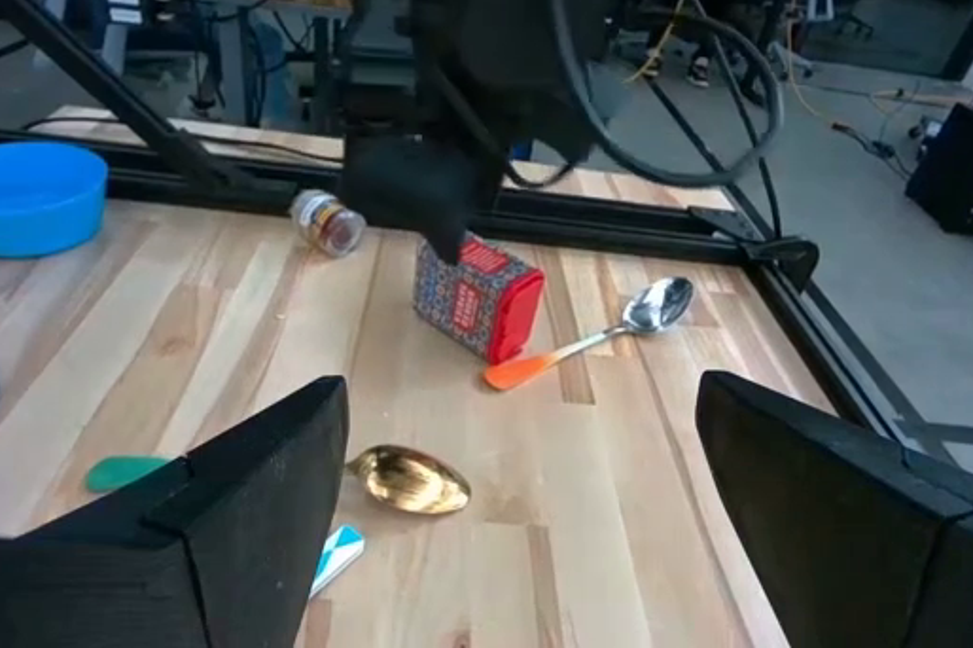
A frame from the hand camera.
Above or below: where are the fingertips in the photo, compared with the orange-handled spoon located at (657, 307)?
In the photo, the fingertips are below the orange-handled spoon located at (657, 307).
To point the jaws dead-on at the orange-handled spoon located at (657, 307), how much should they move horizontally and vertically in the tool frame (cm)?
It's 12.8 cm to the right and 11.7 cm down in the gripper's frame.
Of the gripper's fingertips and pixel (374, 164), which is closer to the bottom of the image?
The gripper's fingertips are closer to the bottom edge than pixel (374, 164).
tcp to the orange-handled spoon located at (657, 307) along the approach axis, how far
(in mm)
Estimated 358 mm.
